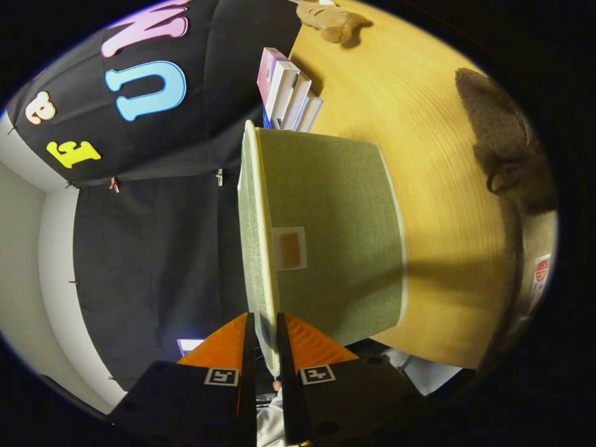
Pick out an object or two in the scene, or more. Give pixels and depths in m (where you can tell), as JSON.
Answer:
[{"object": "wooden table", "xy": [440, 205]}, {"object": "dark brown shoe", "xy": [508, 155]}, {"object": "green fabric storage box", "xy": [341, 248], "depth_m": 0.187}, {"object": "tan plush toy", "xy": [329, 22]}, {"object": "pale wall", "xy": [12, 248]}]

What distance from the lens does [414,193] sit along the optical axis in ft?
0.693

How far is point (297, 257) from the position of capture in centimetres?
17.2

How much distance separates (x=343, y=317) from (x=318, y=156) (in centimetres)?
18.2

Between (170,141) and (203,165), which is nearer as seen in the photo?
(170,141)

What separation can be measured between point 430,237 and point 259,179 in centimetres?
19.2

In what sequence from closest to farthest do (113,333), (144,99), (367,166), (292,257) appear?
(292,257) < (367,166) < (144,99) < (113,333)

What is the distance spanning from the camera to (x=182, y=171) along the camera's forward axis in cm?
99.7

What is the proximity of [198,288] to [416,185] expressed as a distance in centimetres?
106.6

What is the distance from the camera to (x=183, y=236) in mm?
959

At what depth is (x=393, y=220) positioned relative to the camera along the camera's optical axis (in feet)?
0.715

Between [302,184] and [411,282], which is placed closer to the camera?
[302,184]

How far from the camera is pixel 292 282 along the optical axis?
6.57 inches

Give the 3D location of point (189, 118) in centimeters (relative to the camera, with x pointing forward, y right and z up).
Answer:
(67.6, -44.3, 53.4)

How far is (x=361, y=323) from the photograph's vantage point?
0.609 ft

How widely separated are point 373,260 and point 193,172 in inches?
44.18

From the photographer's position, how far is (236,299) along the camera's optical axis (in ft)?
3.143

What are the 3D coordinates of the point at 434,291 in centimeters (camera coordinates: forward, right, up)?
(17.9, 15.8, -8.3)
